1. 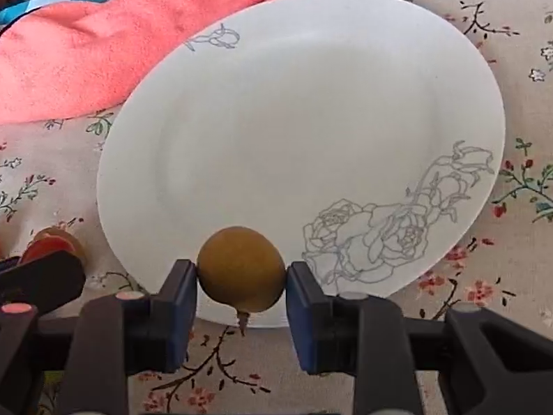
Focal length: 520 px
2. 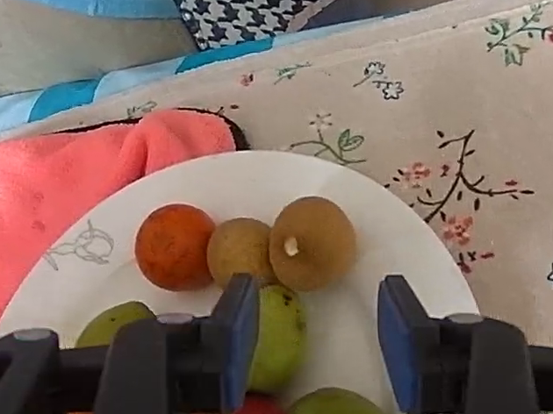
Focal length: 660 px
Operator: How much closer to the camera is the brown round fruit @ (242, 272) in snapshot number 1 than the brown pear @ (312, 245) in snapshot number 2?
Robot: 6.9 centimeters
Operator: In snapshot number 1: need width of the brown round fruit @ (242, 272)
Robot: 2.6 centimeters
